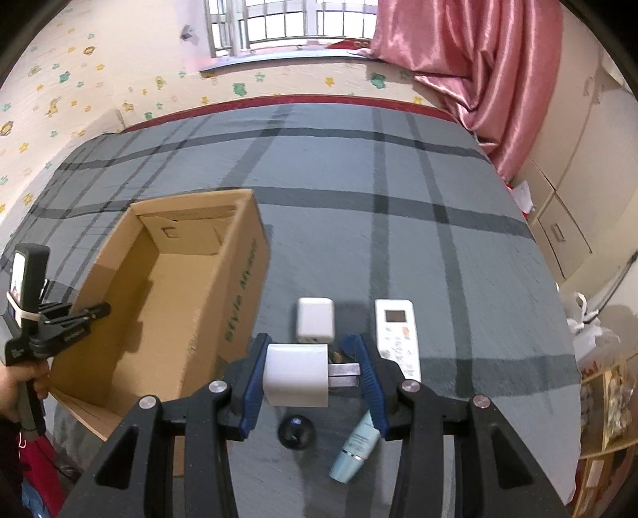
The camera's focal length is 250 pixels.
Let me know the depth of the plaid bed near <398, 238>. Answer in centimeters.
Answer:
37.1 centimeters.
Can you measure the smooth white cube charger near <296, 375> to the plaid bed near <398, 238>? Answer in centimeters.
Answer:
32.2 centimeters.
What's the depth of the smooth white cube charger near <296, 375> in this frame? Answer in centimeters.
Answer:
10.0 centimeters.
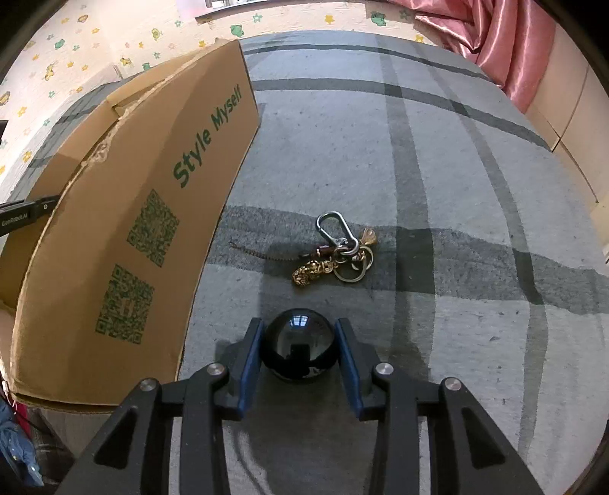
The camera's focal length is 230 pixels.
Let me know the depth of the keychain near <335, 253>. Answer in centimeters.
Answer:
15.4 centimeters.
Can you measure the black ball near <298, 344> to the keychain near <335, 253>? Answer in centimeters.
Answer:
7.5 centimeters.
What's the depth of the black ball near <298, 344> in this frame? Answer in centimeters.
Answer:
9.7 centimeters.
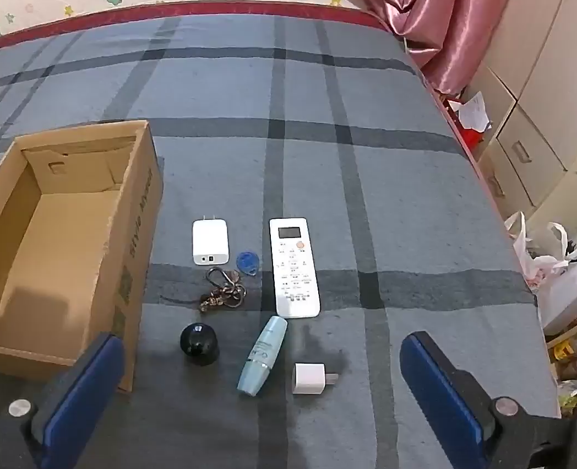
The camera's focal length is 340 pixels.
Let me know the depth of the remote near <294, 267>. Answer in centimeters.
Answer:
38.8 centimeters.
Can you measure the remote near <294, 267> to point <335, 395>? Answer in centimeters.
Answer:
15.1 centimeters.
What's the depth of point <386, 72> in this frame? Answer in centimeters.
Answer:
72.3 centimeters.
